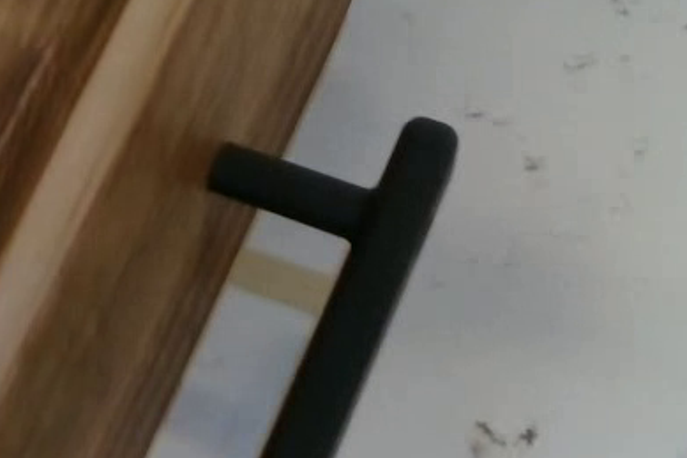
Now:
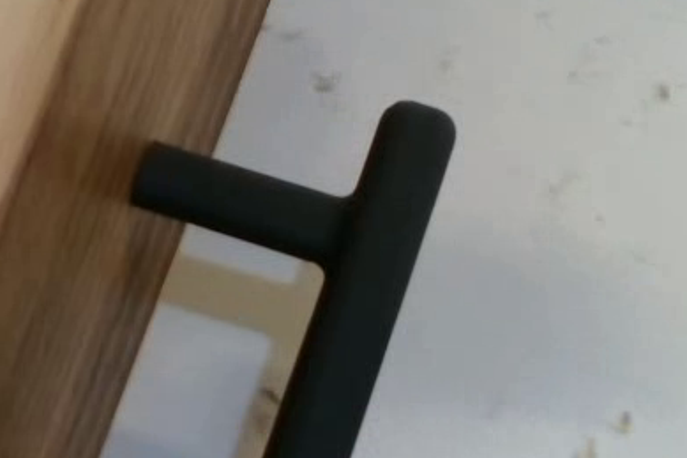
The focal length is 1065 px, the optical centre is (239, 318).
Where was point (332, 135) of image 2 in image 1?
[542, 209]
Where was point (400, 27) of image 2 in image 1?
[603, 121]
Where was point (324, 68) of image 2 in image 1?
[535, 152]
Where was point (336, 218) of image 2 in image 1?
moved
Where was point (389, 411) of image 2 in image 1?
[590, 446]
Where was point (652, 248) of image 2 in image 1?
out of view
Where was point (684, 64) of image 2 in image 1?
out of view
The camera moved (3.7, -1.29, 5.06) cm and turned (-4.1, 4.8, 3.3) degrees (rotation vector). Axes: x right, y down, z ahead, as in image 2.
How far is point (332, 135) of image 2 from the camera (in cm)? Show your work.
In image 1: (542, 209)
Lens distortion: small
With the camera's turn undone = (542, 209) rotated by (4.1, -4.8, -3.3) degrees = (441, 120)
Parallax in x = 441 − 332 = 109 px
Pixels from centre = 441 − 239 = 202 px
Depth = (focal length × move right − pixels from centre × move ahead) ÷ parallax = (1065 × 3.7 − 202 × 5.06) ÷ 109 = (3940.5 − 1022.12) ÷ 109 = 2918.38 ÷ 109 = 26.8 cm
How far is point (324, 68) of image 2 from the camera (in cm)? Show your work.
In image 1: (535, 152)
Lens distortion: small
With the camera's turn undone = (535, 152) rotated by (4.1, -4.8, -3.3) degrees = (432, 63)
Parallax in x = 432 − 324 = 108 px
Pixels from centre = 432 − 239 = 193 px
Depth = (focal length × move right − pixels from centre × move ahead) ÷ parallax = (1065 × 3.7 − 193 × 5.06) ÷ 108 = (3940.5 − 976.58) ÷ 108 = 2963.92 ÷ 108 = 27.4 cm
